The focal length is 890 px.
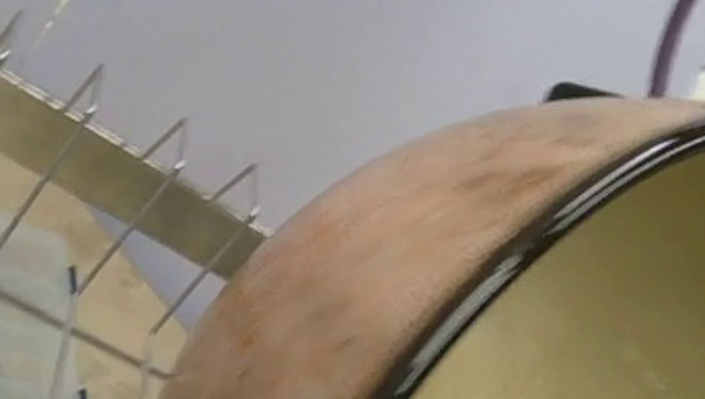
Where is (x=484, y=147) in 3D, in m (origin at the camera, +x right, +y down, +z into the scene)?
(0.015, -0.006, 0.107)

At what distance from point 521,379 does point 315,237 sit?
8.3 centimetres

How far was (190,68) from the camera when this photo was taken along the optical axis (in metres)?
0.798

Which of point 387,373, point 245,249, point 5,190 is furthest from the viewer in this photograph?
point 5,190

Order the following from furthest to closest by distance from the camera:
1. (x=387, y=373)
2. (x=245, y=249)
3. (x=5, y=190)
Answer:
(x=5, y=190) > (x=245, y=249) > (x=387, y=373)

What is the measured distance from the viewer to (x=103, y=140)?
0.285 metres

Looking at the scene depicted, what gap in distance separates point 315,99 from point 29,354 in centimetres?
31.5

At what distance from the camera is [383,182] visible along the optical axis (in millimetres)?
110

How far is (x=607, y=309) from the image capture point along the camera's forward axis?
0.167 metres

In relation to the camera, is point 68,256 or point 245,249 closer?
point 245,249

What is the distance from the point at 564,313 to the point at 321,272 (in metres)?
0.084

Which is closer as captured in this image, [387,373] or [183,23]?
[387,373]

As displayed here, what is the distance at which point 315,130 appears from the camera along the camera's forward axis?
0.767 meters

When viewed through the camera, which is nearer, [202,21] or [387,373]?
[387,373]

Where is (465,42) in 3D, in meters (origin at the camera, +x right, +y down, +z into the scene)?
(0.083, -0.117, 0.707)

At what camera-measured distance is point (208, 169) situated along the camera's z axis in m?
0.813

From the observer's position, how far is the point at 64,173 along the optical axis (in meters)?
0.291

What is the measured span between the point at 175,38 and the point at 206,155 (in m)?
0.106

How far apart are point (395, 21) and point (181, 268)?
0.318 m

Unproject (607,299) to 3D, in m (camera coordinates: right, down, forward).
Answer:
(0.046, 0.019, 0.166)

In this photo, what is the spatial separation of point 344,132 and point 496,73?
13.4 centimetres

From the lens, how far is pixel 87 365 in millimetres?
705

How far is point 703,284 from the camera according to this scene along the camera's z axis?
0.159 meters
